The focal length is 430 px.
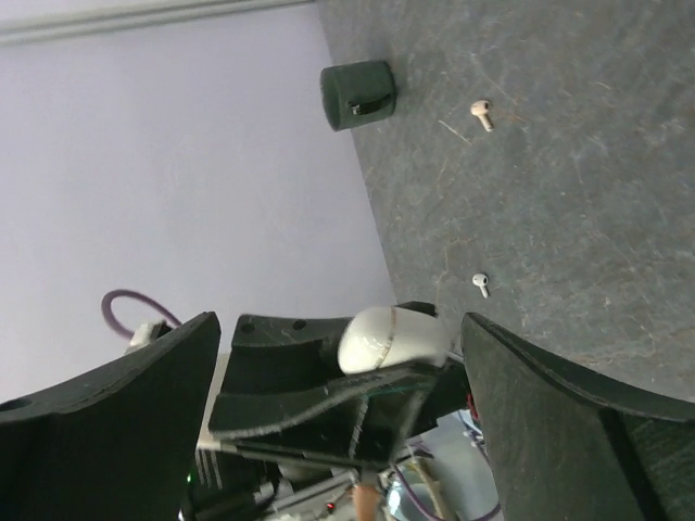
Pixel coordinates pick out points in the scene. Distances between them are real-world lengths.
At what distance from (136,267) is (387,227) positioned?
493mm

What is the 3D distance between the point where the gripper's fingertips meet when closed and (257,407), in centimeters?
9.4

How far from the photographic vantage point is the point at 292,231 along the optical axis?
89.7 centimetres

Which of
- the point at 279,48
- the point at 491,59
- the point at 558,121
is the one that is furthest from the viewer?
the point at 279,48

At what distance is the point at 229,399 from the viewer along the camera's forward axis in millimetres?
220

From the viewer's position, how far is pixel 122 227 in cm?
81.4

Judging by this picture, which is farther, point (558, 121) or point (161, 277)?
point (161, 277)

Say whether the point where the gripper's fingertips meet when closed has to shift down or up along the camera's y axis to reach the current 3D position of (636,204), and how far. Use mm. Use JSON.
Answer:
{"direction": "up", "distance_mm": 61}

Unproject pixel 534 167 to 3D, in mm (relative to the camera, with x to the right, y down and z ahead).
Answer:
(172, -85, 383)

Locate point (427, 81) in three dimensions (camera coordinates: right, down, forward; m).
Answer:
(0.100, -0.220, 0.517)

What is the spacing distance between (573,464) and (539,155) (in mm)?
352

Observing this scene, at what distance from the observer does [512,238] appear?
0.446 m

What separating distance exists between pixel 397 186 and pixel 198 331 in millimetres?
603

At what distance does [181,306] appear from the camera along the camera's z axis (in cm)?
84.4

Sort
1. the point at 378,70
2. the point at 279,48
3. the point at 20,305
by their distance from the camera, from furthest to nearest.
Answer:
the point at 279,48 > the point at 20,305 > the point at 378,70

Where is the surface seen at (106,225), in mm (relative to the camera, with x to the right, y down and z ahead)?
(-458, -70, 807)

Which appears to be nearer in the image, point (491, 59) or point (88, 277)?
point (491, 59)

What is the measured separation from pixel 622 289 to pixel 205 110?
2.591 feet

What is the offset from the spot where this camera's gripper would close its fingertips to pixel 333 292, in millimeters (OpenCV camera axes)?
(-23, 46, 772)

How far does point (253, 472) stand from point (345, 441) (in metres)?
0.099

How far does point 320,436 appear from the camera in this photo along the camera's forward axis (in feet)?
0.726

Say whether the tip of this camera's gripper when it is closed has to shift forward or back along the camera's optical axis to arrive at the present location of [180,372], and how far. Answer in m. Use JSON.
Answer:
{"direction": "back", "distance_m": 0.037}

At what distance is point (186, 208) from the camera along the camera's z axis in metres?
0.844

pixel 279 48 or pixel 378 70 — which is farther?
pixel 279 48

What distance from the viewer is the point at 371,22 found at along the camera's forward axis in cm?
61.3

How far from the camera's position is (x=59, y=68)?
2.566 feet

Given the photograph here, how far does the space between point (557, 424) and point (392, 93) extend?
0.584 metres
